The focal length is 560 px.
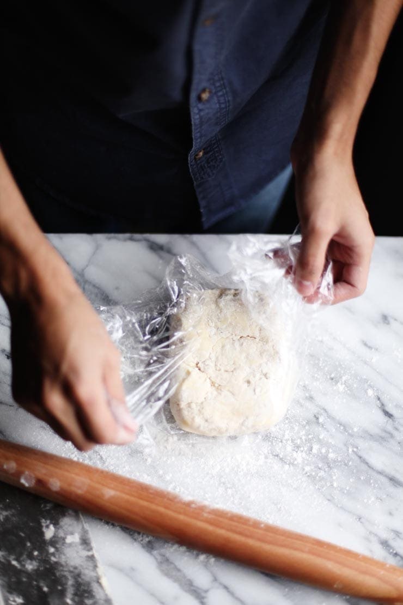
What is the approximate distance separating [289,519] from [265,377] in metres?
0.21

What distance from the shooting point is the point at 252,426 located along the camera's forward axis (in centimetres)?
77

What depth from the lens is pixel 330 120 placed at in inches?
29.4

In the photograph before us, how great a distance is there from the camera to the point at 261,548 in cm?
73

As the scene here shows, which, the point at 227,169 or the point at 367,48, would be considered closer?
the point at 367,48

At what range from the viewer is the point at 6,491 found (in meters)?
0.78

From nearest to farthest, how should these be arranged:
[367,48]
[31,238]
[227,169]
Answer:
[31,238] < [367,48] < [227,169]

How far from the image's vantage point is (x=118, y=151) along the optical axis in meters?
0.92

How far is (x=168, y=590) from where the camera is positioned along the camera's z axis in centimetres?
76

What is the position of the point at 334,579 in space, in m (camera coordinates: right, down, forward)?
(0.17, 0.36, 0.73)

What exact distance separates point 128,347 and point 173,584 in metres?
0.33

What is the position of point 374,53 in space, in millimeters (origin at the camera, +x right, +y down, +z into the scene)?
(226, -326, 732)

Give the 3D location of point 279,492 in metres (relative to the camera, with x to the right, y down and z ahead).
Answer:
(0.11, 0.27, 0.81)

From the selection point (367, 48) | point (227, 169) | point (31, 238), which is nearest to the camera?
point (31, 238)

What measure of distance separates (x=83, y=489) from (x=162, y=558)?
148 millimetres

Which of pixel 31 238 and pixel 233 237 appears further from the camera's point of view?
pixel 233 237

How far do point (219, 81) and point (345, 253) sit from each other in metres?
0.29

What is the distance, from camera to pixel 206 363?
0.78 m

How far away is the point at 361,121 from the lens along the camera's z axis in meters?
1.45

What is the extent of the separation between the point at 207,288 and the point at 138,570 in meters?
0.41

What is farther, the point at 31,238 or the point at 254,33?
the point at 254,33

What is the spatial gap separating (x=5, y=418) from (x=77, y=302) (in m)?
0.36

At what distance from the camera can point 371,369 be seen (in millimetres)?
902
